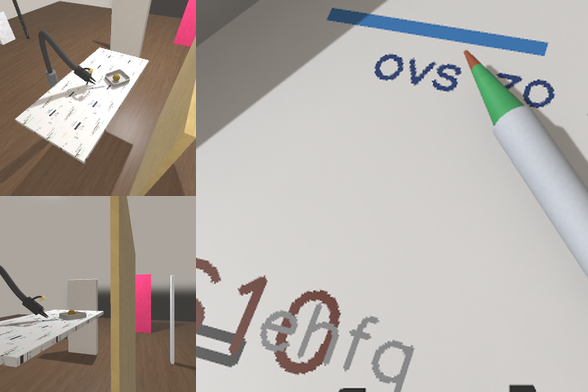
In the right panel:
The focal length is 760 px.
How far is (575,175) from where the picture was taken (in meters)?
0.14

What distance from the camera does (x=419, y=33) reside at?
0.17 m

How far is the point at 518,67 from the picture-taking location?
6.22 inches

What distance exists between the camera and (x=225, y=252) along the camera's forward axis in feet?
0.51

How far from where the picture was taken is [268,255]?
152mm

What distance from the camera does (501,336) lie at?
5.31 inches
